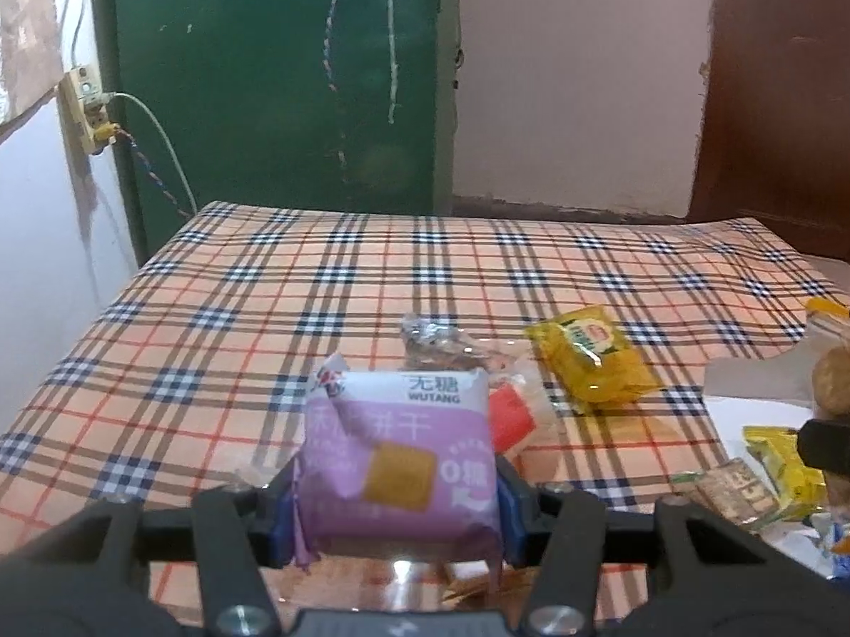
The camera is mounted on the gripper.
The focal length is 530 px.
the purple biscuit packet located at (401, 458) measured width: 4.6 cm
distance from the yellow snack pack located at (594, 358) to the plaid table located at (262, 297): 30.1 cm
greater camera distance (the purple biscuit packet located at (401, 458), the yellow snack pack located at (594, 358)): the yellow snack pack
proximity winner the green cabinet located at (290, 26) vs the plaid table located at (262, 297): the plaid table
